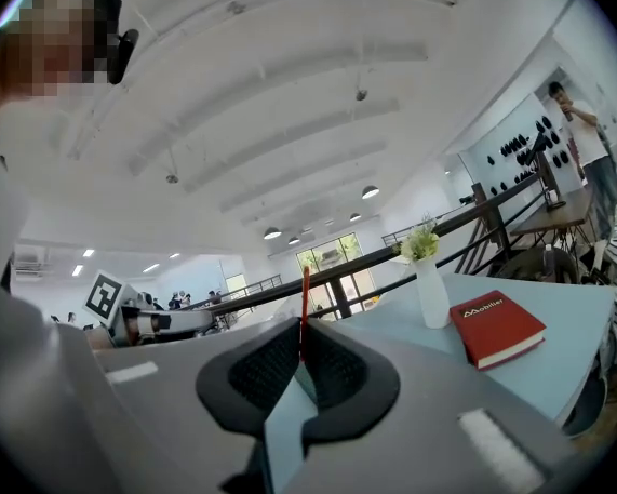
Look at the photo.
[request] Work out how far the point at <304, 179> is from the camera's viewpoint. (Unit: meters)
[reply] 4.76 metres
[request] Camera distance of the point at <338, 212> in meters?
[reply] 7.50 metres
[request] What's the camera's distance to the point at <308, 148> in meters?
[reply] 3.74 metres
[request] distance from camera to the point at <193, 221> in meters?
[reply] 4.04 metres
